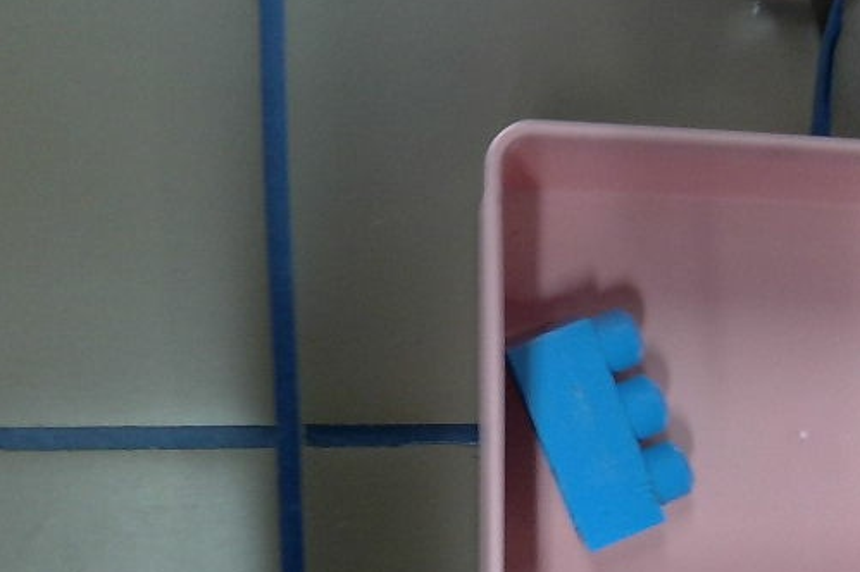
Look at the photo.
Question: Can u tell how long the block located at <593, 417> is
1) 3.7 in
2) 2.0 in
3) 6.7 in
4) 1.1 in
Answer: 1

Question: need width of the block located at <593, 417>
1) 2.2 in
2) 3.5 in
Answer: 1

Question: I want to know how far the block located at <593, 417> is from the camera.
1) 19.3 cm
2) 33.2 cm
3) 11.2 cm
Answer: 2

